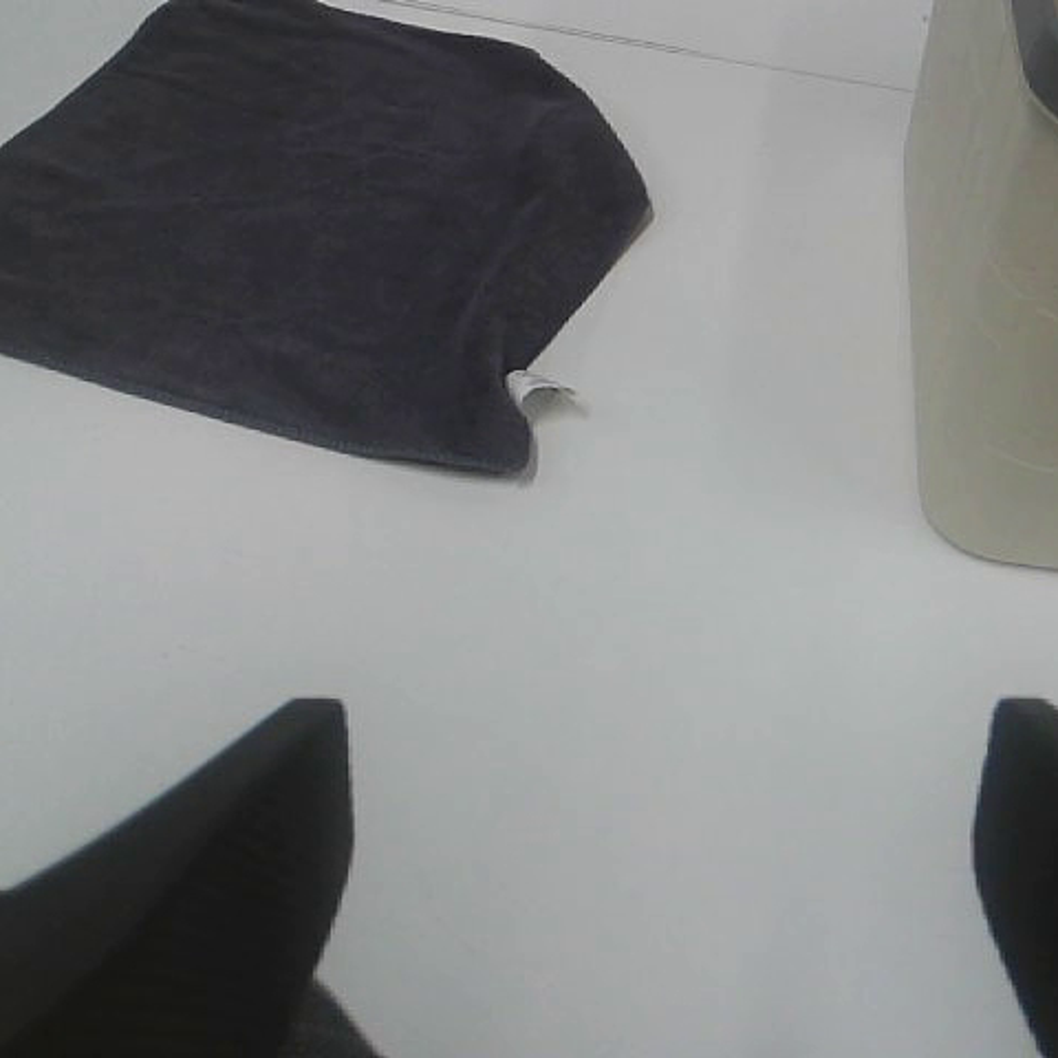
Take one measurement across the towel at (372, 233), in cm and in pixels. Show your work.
Actual size ≈ 31.8 cm
Endpoints: (12, 139), (592, 291)
Apparent size = sqrt((592 - 12)^2 + (291 - 139)^2) = 600 px
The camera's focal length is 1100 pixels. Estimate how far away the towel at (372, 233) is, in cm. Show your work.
Depth = focal length * actual size / apparent size = 1100 * 31.8 / 600 = 58.3 cm
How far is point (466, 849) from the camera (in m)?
0.362
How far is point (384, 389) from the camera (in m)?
0.486
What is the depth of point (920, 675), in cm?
41.7
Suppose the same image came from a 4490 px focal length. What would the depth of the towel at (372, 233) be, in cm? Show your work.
Depth = focal length * actual size / apparent size = 4490 * 31.8 / 600 = 238.0 cm
